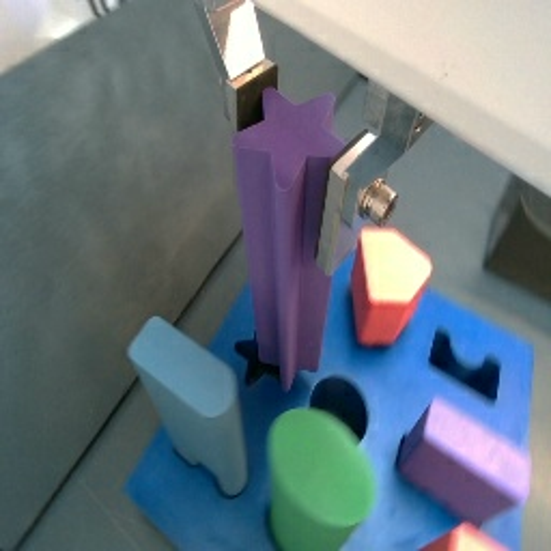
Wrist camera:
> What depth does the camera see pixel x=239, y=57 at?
About 12.7 centimetres
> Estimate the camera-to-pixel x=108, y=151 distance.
About 30.4 centimetres
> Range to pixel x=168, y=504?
About 21.5 centimetres
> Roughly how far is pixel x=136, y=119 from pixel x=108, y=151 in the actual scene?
About 3.9 centimetres
